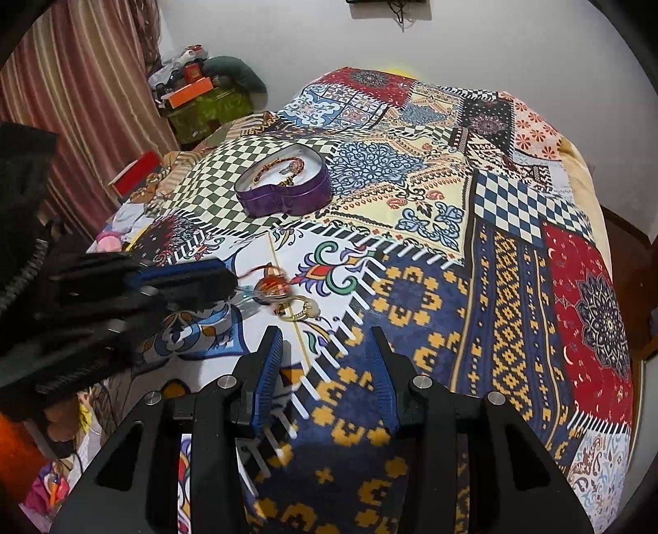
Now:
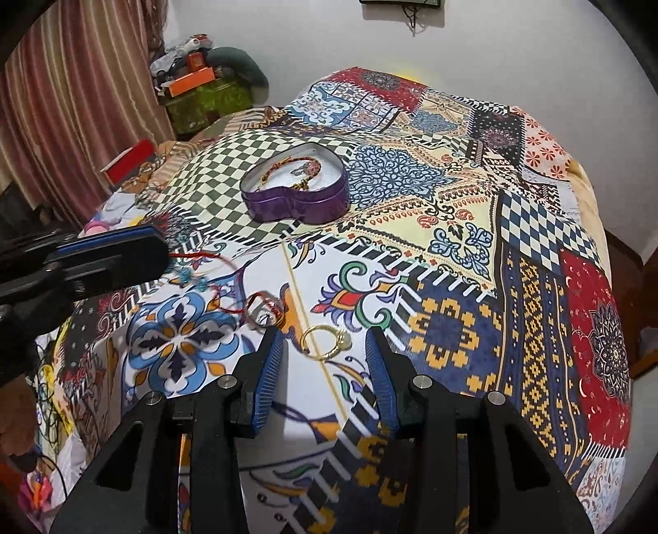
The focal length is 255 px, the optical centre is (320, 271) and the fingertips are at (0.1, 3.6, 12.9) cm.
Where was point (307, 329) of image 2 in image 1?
[285, 297]
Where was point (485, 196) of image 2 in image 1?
[458, 177]
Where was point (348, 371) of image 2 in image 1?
[316, 329]
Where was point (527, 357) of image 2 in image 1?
[499, 321]
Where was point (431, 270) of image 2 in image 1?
[397, 244]
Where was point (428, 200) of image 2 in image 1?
[400, 185]
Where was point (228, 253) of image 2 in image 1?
[226, 245]
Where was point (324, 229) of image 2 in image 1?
[304, 217]
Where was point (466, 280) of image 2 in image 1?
[432, 251]
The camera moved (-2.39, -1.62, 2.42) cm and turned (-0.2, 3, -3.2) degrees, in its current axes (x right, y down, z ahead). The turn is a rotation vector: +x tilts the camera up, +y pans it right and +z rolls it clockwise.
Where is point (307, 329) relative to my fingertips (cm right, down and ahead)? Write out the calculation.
In image 1: (285, 297)
Lens distortion: small
Corrected for the turn = (285, 297) rotated by (0.2, -3, 3.2) degrees = (270, 294)
Parallax in x = 270 - 307 = -37 px
Pixels from centre = 270 - 320 = -50 px
Depth = (focal length * move right - pixels from centre * move ahead) / parallax = (255 * (-2.39) - (-50) * 2.42) / (-37) = (-609.45 - (-121)) / (-37) = -488.45 / (-37) = 13.2 cm
Right of the camera = (x - centre x) * depth / focal length = (307 - 320) * 13.2 / 255 = -0.7 cm
Down from the camera = (y - centre y) * depth / focal length = (329 - 271) * 13.2 / 255 = 3.0 cm
From the fingertips = (right, down, depth) - fingertips = (-0.7, 3.0, 13.2) - (0.1, 3.6, 12.9) = (-0.8, -0.6, 0.3) cm
Is that point where the fingertips would close? yes
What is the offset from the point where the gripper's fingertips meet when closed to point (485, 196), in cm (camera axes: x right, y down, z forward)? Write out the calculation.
In image 1: (458, 177)
Lens distortion: too large to triangulate
Estimated depth ≈ 19.1 cm
Right of the camera ≈ 15.2 cm
Down from the camera ≈ -7.0 cm
From the fingertips = (right, down, depth) - fingertips = (15.2, -7.0, 19.1) - (0.1, 3.6, 12.9) = (15.1, -10.6, 6.2) cm
Is that point where the fingertips would close? no
